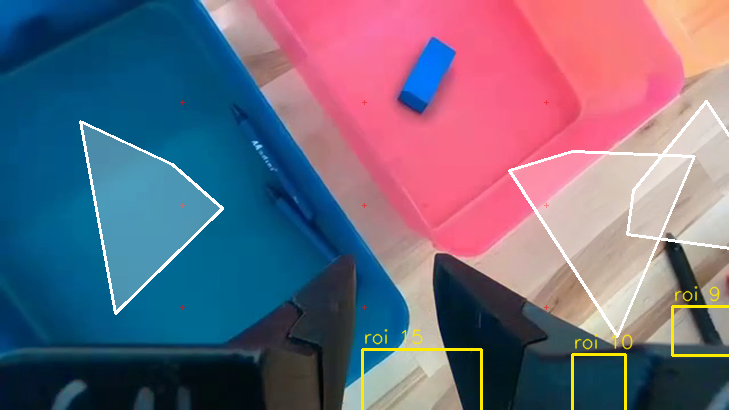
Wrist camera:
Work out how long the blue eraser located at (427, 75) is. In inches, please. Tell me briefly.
Maybe 2.0 inches.
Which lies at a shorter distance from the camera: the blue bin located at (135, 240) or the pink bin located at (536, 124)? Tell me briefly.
Pretty sure it's the blue bin.
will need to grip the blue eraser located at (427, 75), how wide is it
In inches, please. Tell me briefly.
About 0.8 inches across.
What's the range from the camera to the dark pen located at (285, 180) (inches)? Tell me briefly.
The dark pen located at (285, 180) sits about 9.1 inches away.
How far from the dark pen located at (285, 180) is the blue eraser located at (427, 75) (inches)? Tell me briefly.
Approximately 4.6 inches.
